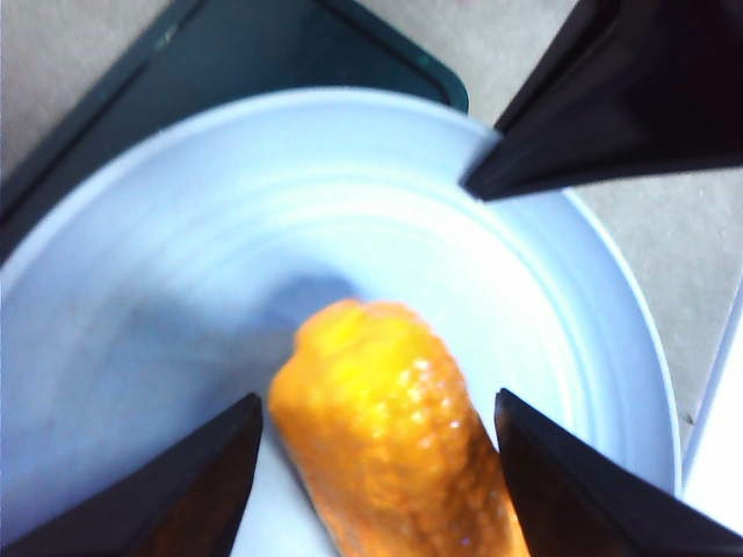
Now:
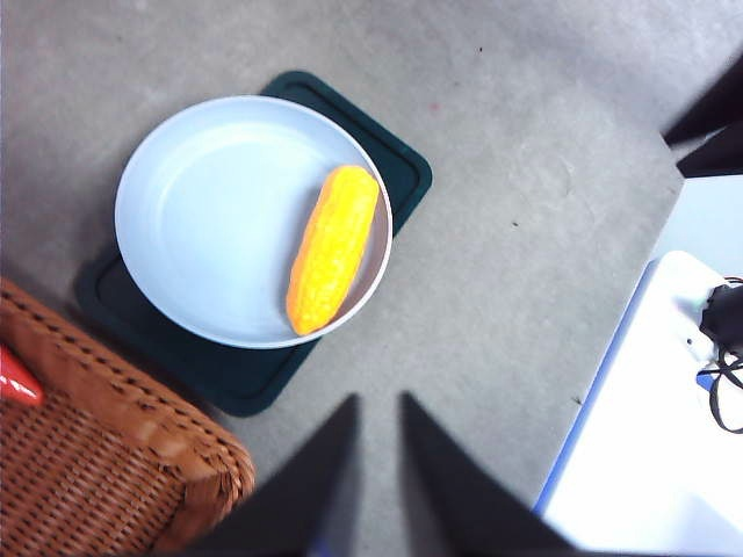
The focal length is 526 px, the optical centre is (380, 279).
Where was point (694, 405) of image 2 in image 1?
out of view
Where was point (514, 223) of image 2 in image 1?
hidden
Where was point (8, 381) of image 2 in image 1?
out of view
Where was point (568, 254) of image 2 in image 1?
[657, 206]
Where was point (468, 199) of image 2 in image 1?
hidden
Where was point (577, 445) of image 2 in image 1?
[688, 481]
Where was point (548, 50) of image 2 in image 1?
out of view
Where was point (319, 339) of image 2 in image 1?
hidden
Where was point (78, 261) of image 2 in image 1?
out of view
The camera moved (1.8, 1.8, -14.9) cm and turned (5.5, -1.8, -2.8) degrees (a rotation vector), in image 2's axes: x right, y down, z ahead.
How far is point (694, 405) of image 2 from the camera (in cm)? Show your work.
In image 1: out of view, so can't triangulate
Depth by eye ≈ 47.1 cm
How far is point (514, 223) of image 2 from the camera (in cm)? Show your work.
In image 1: hidden, so can't triangulate
Depth by eye ≈ 48.9 cm
